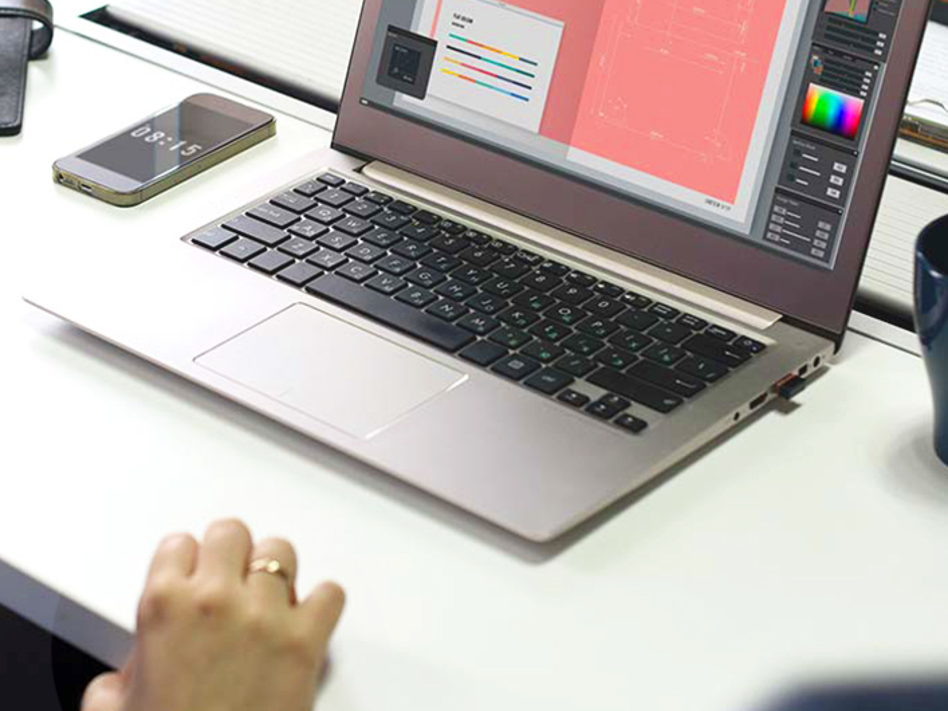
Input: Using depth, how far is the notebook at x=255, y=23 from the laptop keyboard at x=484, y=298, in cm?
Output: 37.7 centimetres.
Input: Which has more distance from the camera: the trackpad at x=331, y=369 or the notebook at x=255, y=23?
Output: The notebook.
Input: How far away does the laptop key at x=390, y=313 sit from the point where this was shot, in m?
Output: 1.114 metres.
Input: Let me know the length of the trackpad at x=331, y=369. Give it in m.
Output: 0.116 metres.
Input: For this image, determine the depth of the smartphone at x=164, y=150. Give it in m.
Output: 1.268 metres.
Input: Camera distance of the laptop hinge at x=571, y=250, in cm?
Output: 116.9 centimetres.
